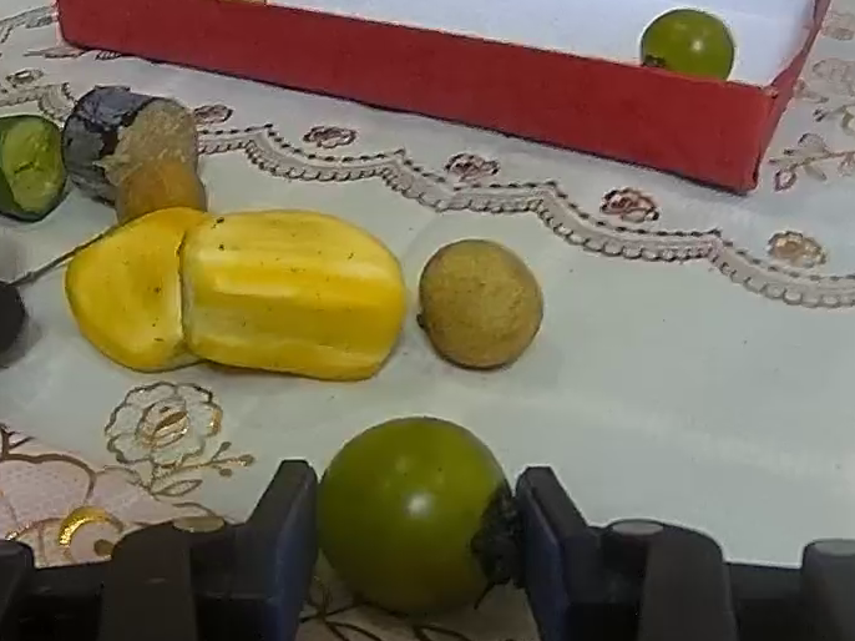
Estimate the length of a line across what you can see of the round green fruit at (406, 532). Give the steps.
True size: about 3.0 cm
Endpoints: (386, 613), (435, 418)
Apparent size = sqrt((435 - 386)^2 + (613 - 418)^2) = 201 px
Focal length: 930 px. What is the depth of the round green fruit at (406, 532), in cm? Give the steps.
Depth = focal length * true size / apparent size = 930 * 3.0 / 201 = 13.9 cm
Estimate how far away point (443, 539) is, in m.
0.126
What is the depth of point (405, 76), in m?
0.318
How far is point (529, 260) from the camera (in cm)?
25.3
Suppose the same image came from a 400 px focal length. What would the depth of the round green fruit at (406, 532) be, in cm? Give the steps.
Depth = focal length * true size / apparent size = 400 * 3.0 / 201 = 6.0 cm
